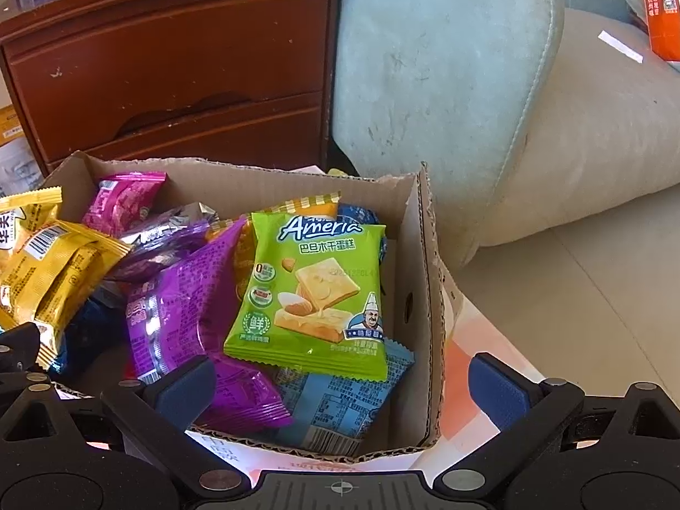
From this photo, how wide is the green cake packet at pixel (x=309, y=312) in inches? 2.3
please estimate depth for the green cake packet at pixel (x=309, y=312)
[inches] 7.2
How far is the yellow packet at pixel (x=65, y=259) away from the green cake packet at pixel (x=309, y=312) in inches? 5.2
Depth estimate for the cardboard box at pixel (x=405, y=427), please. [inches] 7.2
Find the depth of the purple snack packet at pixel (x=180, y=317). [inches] 7.4
